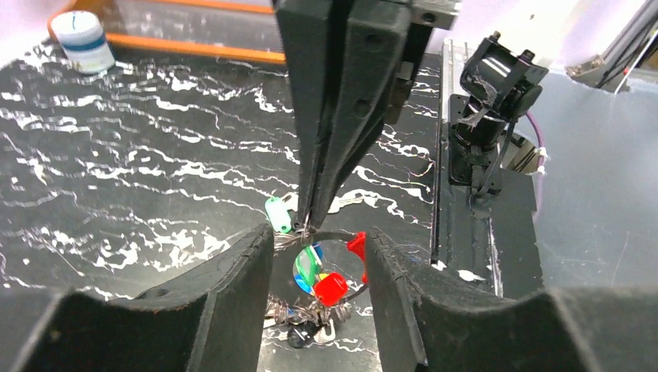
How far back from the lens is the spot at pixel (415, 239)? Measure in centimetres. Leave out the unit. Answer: 39.2
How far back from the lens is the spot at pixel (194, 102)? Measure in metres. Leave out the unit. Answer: 0.515
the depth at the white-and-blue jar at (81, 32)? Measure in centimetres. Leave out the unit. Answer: 50.1
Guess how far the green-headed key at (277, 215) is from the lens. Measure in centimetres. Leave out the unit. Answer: 39.3
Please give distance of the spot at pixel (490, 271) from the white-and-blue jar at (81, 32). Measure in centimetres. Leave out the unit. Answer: 65.6
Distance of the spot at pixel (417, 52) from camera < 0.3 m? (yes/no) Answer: Yes
